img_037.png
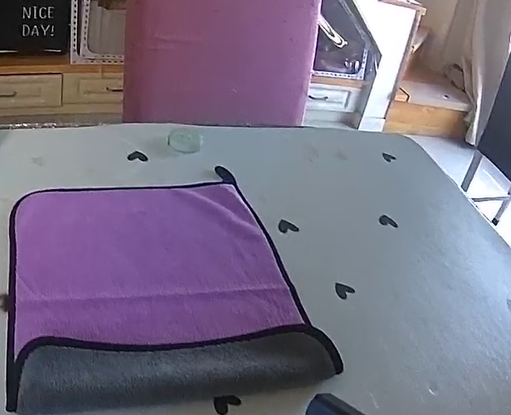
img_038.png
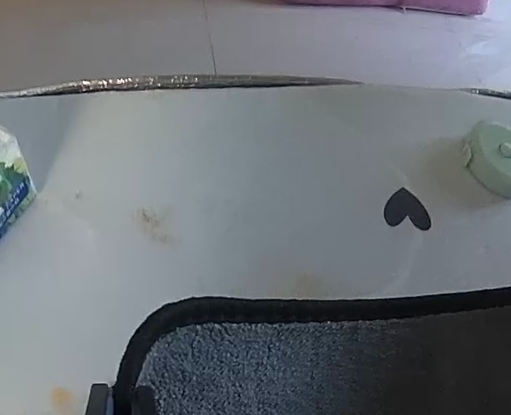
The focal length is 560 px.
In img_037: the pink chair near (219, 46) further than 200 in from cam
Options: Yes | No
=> No
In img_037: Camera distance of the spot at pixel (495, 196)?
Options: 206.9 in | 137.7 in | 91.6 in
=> 91.6 in
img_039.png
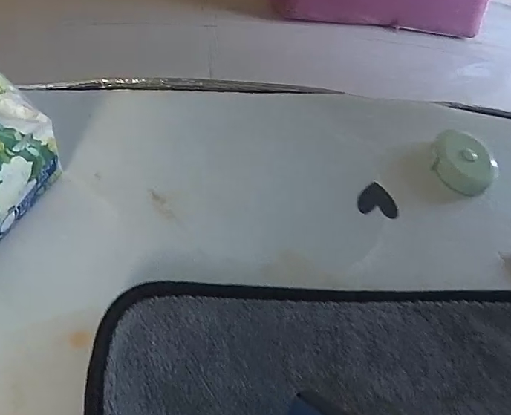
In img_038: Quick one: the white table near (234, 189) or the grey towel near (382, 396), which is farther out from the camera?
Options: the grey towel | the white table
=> the white table
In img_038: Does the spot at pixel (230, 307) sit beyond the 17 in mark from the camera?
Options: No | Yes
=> No
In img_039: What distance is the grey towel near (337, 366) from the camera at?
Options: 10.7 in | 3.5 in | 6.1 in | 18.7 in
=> 10.7 in
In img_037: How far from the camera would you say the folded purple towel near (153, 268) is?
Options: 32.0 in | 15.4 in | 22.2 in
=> 22.2 in
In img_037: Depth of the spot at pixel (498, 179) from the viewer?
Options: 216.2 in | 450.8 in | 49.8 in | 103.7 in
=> 103.7 in
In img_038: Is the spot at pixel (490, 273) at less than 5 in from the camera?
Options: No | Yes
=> No
